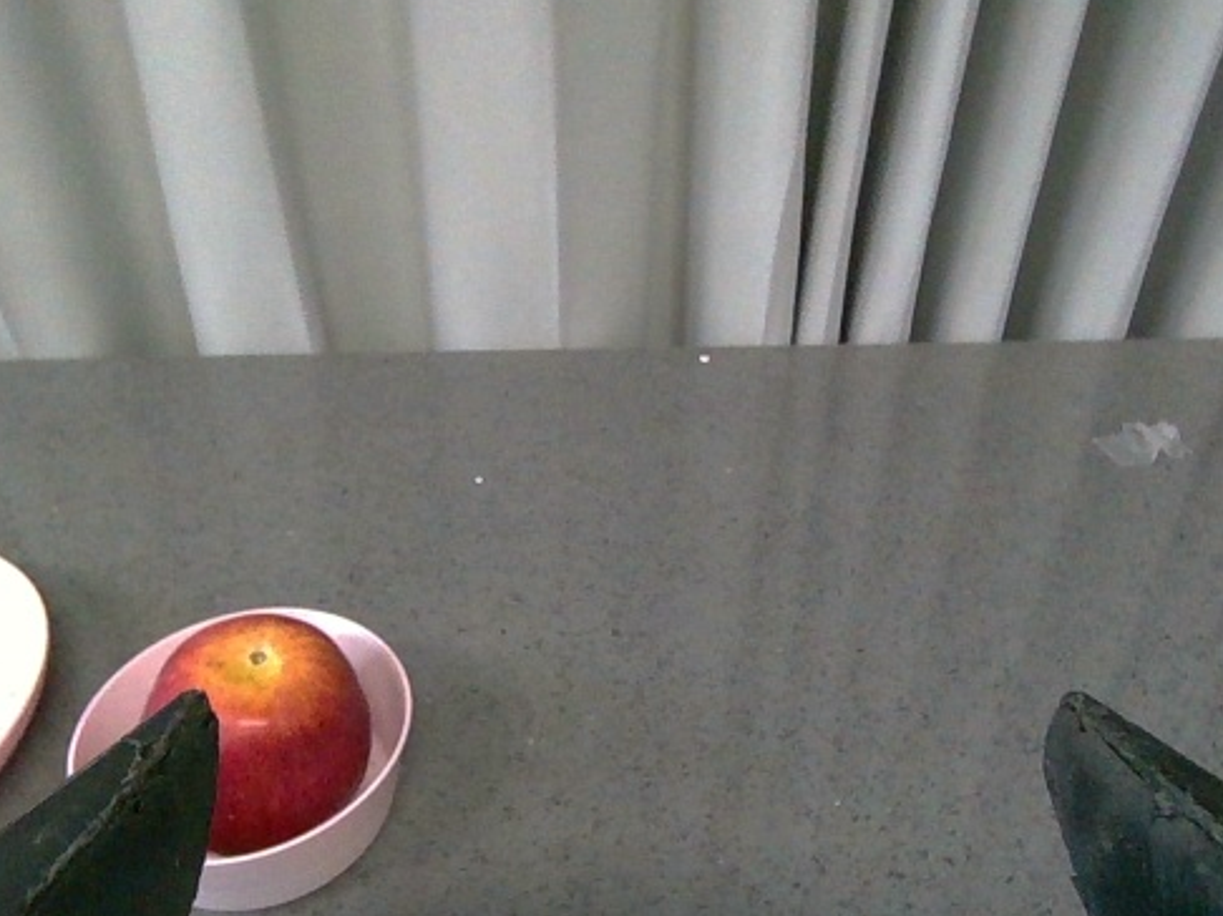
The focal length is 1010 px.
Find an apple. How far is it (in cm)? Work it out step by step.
Position in the image: (283, 690)
Endpoints: (213, 622), (314, 824)
Size in pixels = √((314 − 213)² + (824 − 622)²) = 226 px
True size ≈ 8.0 cm
Depth = focal length × true size ÷ size in pixels = 1010 × 8.0 ÷ 226 = 35.8 cm
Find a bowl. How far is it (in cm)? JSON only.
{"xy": [260, 879], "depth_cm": 32.8}
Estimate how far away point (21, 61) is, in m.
0.617
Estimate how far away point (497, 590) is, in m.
0.485
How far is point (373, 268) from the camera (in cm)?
71.6
